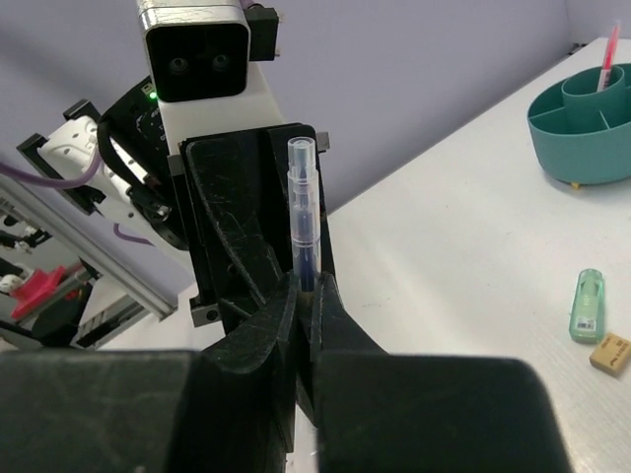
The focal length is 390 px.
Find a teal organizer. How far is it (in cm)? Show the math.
Pixel: (579, 123)
Endpoints: (579, 73), (579, 183)
Size in the image = 183 - 73 = 110 px
Actual size ≈ 14.0 cm
Distance = focal length · actual size / size in the image = 390 · 14.0 / 110 = 49.6 cm
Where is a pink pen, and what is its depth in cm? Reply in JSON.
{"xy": [612, 44], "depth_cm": 45.3}
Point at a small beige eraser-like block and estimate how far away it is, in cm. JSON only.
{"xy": [609, 357], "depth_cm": 34.3}
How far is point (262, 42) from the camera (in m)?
0.17
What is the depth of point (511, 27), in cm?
75.7
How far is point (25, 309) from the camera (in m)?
1.21
